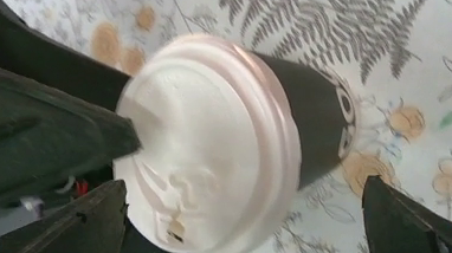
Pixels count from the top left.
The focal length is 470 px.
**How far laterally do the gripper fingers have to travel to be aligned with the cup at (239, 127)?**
left: 2 mm

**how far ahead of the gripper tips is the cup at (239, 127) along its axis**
29 mm

